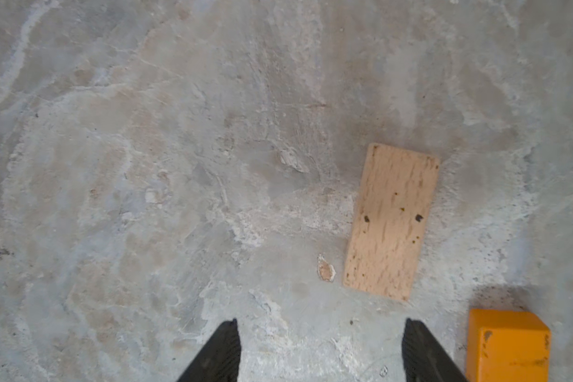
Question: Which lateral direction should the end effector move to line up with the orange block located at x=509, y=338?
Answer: right

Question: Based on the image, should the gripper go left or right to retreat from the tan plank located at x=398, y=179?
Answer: left

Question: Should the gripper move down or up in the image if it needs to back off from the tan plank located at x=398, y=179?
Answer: down

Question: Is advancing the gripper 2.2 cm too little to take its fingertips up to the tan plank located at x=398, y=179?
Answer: Yes.

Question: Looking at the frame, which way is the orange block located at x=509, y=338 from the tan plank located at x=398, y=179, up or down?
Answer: down

